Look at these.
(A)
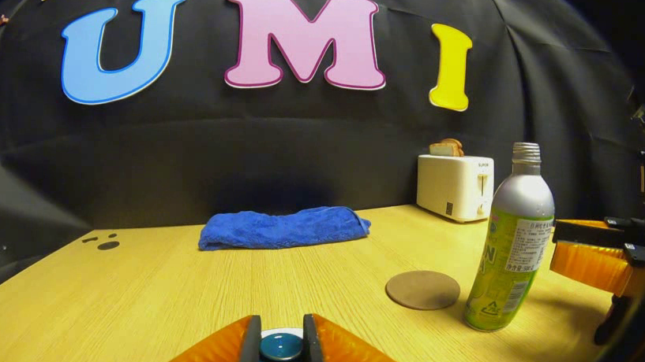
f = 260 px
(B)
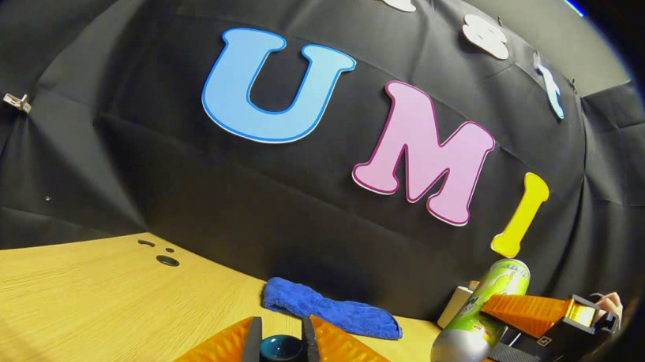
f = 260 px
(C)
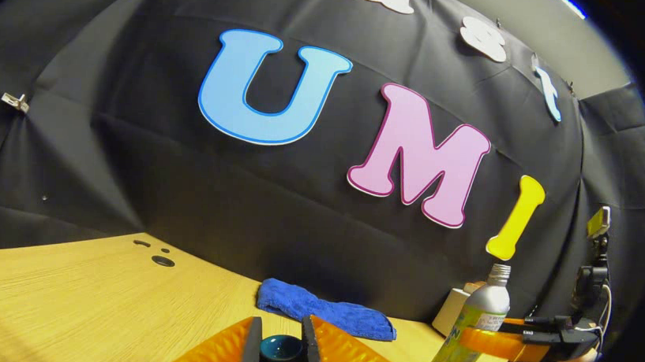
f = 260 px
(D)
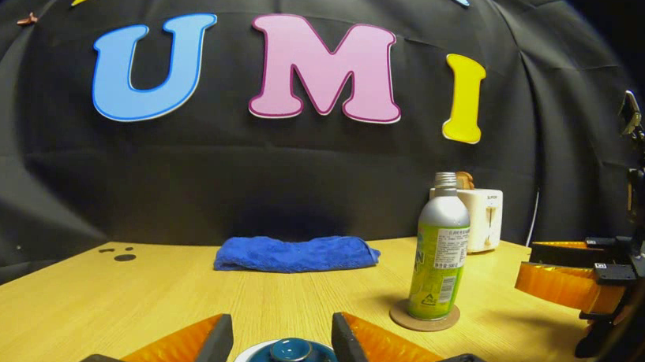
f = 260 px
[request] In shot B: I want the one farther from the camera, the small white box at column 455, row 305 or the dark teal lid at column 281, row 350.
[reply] the small white box
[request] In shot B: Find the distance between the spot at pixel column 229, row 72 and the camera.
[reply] approximately 58.5 cm
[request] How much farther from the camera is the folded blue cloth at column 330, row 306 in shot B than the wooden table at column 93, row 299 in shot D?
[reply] 33.5 cm
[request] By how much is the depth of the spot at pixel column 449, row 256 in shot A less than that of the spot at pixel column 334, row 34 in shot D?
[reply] 22.4 cm
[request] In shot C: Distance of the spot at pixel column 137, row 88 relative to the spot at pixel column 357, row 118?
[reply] approximately 62.7 cm
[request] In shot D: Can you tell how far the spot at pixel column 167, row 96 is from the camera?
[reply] approximately 51.3 cm
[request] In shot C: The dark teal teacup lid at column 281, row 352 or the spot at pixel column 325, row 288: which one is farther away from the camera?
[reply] the spot at pixel column 325, row 288
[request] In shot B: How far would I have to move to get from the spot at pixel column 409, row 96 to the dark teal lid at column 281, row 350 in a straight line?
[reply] approximately 72.6 cm
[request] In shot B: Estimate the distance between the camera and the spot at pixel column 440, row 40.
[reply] approximately 71.2 cm
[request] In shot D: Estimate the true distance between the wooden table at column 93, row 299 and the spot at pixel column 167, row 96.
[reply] approximately 53.3 cm
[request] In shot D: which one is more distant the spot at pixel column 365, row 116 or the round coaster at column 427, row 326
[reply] the spot at pixel column 365, row 116
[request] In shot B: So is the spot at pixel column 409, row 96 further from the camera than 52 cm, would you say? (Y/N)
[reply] Y
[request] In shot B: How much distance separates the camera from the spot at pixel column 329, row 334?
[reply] approximately 11.1 cm
